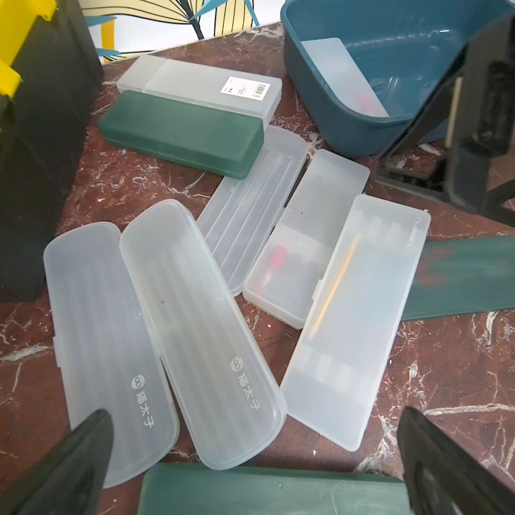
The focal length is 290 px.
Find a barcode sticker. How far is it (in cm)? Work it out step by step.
Pixel: (246, 89)
Edges: (224, 84), (266, 92)
Apparent size = √((266 − 224)² + (92 − 84)²) = 43 px
Real size ≈ 5.6 cm
Depth = focal length × real size ÷ apparent size = 290 × 5.6 ÷ 43 = 37.8 cm
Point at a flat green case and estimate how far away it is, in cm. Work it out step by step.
Pixel: (480, 275)
Edges: (474, 237), (482, 312)
Apparent size = √((482 − 474)² + (312 − 237)²) = 75 px
Real size ≈ 7.4 cm
Depth = focal length × real size ÷ apparent size = 290 × 7.4 ÷ 75 = 28.6 cm
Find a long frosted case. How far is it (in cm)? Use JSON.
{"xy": [356, 320], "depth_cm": 24.8}
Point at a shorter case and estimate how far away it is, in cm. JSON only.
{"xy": [292, 249], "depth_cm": 29.5}
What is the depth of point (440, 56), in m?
0.481
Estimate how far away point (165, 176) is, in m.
0.354
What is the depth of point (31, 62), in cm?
25.1
